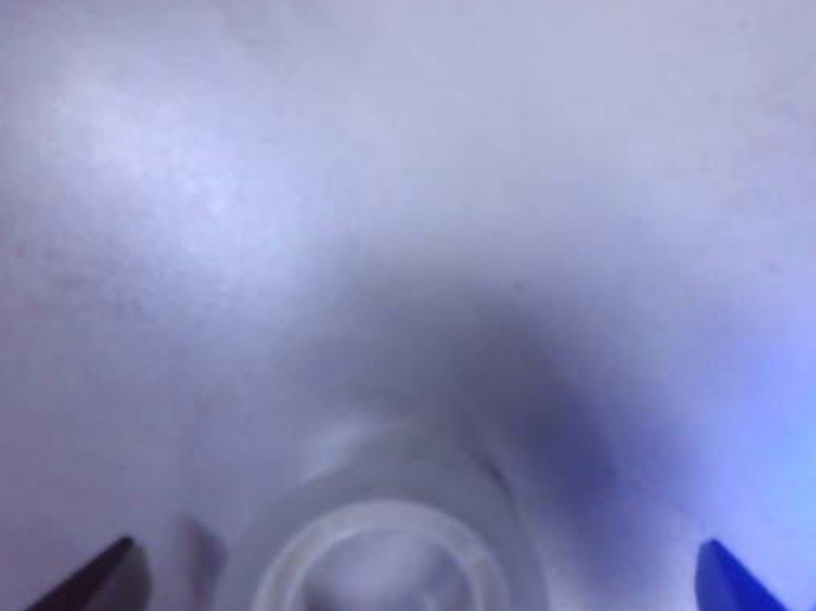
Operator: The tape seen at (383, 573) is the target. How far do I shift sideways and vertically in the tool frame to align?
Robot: left by 0.8 centimeters / down by 2.2 centimeters
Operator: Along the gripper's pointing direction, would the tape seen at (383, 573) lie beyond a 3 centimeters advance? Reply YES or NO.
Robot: NO
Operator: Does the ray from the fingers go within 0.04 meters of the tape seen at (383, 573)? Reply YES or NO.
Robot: YES
